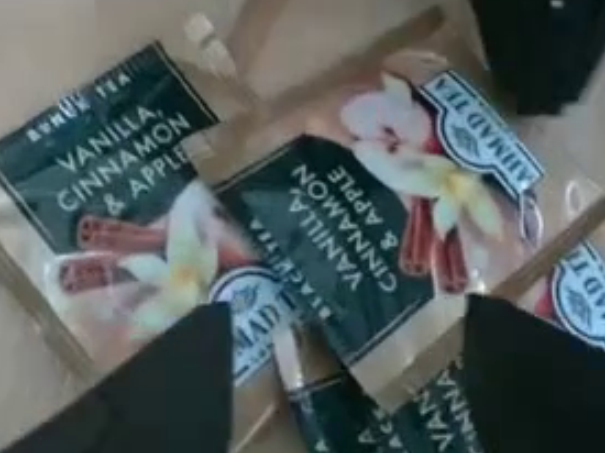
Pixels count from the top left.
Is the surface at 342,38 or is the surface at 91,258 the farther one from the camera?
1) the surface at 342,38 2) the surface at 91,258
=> 1
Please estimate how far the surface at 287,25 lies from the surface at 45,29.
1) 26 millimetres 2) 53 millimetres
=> 2
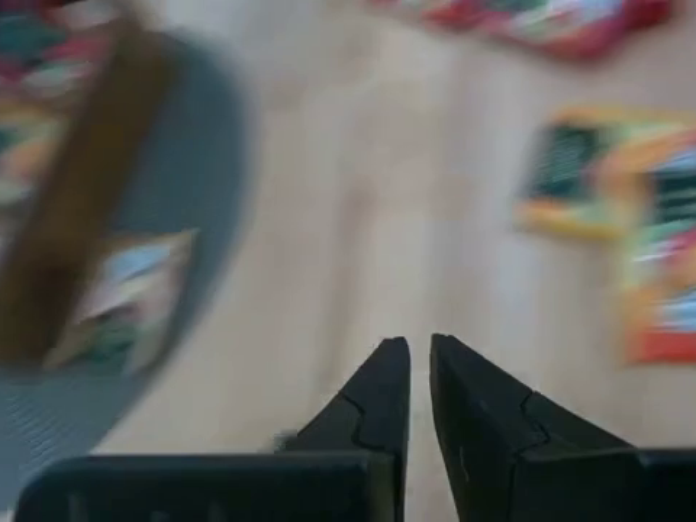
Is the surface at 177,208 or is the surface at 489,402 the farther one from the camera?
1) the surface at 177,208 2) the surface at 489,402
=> 1
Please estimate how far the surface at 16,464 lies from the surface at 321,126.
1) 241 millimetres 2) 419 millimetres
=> 1
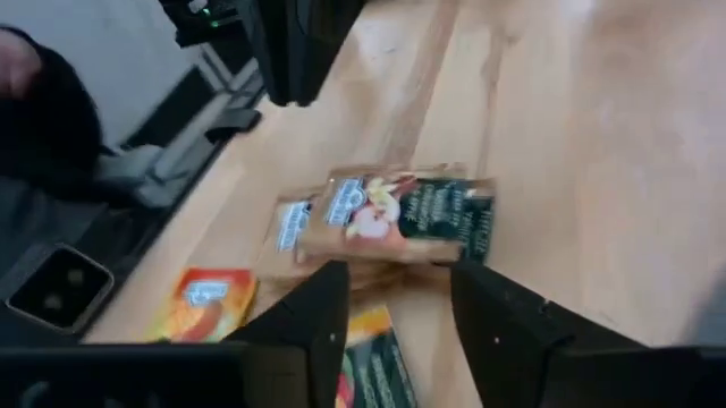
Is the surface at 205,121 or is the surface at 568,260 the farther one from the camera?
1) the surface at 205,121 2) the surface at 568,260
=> 1
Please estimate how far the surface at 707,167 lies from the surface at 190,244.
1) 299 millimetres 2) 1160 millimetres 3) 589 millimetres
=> 1
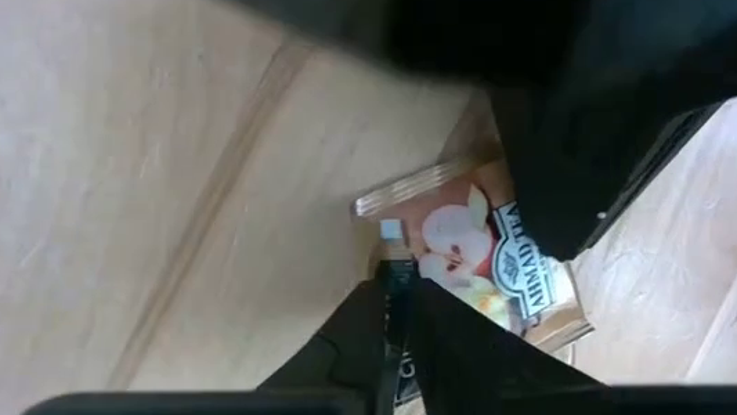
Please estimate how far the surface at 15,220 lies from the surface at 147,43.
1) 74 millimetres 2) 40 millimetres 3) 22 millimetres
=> 2
